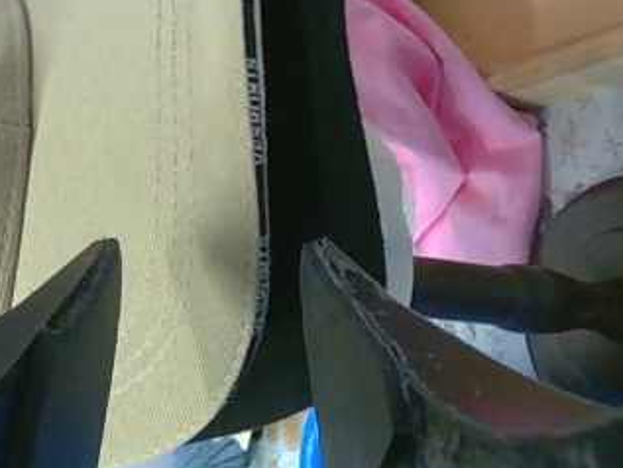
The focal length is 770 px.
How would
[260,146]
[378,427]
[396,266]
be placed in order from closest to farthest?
[378,427] → [260,146] → [396,266]

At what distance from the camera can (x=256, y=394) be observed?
0.648 feet

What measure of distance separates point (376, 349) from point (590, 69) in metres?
0.42

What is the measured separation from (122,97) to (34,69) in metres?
0.04

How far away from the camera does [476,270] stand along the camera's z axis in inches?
15.42

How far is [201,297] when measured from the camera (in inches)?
6.56

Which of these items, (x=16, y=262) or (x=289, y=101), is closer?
(x=289, y=101)

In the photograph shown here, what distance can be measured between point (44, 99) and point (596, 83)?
0.38 metres

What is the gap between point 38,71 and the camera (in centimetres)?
20.3

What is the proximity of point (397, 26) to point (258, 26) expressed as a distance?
0.34 meters

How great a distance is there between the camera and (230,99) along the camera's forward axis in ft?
0.53

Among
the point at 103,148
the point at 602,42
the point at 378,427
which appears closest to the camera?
the point at 378,427

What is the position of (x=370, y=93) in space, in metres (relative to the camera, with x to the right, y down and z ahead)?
(0.036, -0.088, 0.482)

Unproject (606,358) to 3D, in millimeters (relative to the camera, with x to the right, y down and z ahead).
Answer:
(161, 67, 455)

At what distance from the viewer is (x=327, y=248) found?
0.446ft

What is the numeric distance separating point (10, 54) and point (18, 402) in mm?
155

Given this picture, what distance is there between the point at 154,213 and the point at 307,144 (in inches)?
1.48

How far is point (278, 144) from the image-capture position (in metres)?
0.17

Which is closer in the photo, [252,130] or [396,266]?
[252,130]

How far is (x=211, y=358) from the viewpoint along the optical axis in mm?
169

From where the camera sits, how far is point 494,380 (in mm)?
82

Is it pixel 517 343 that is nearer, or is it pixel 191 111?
pixel 191 111

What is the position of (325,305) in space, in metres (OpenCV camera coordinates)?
(0.002, 0.011, 0.121)
